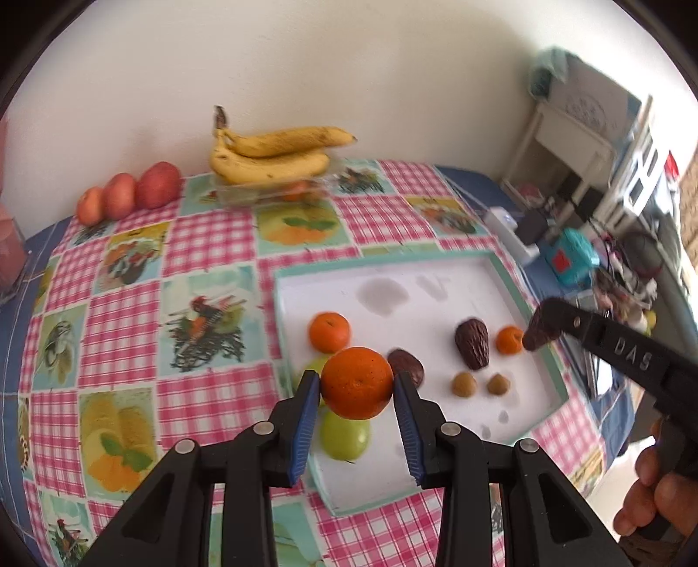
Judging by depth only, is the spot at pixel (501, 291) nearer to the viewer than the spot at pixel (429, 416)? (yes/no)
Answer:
no
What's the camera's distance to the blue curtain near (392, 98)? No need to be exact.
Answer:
not in frame
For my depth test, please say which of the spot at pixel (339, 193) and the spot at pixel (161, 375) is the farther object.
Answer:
the spot at pixel (339, 193)
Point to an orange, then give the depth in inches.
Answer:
(357, 382), 4 inches
